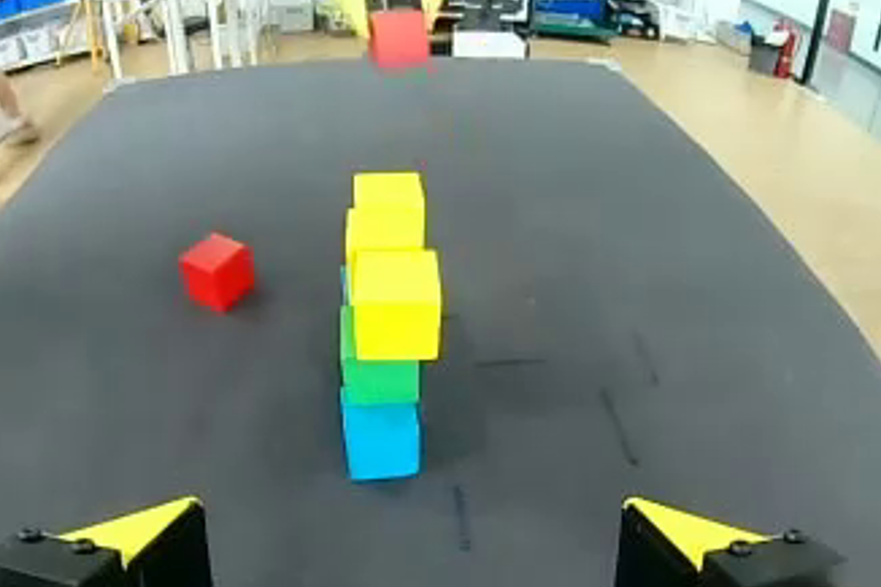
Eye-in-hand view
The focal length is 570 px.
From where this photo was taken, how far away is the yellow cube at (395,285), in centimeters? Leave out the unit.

20.1

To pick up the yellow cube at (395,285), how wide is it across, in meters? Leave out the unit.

0.031

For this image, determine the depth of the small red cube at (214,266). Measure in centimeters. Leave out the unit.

30.5

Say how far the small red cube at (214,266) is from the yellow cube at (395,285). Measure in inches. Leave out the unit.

6.0

